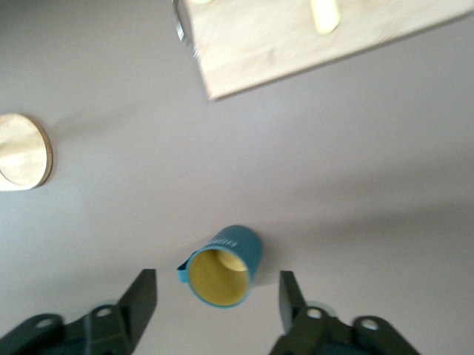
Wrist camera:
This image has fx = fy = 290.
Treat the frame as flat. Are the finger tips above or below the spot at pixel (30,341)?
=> above
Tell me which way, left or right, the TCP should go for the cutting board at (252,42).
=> right
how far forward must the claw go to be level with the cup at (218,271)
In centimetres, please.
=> about 23.2 cm
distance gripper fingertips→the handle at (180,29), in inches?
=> about 14.4 in
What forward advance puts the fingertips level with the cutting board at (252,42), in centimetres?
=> about 23.4 cm
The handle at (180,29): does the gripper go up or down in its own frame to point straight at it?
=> up
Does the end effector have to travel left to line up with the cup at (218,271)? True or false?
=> true
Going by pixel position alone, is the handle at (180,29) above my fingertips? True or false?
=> true
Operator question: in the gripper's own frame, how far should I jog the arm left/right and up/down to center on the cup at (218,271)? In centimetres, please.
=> left: 1.6 cm / down: 10.0 cm
